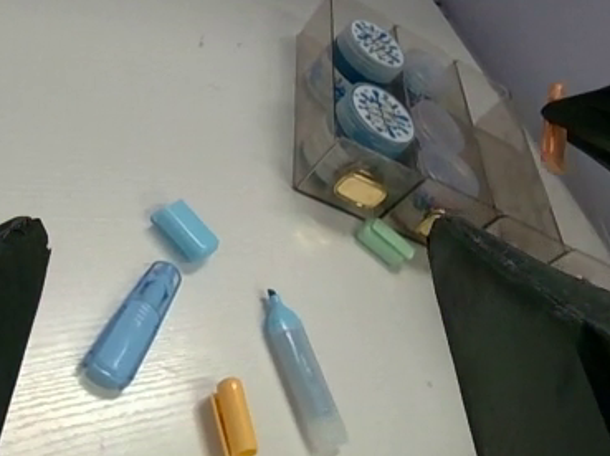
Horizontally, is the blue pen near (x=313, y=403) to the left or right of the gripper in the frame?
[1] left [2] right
2
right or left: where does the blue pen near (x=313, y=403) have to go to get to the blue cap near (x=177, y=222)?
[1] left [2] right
1
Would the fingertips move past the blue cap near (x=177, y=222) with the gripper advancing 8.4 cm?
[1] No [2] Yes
1
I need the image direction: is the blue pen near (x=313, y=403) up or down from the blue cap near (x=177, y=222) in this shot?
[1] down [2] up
1
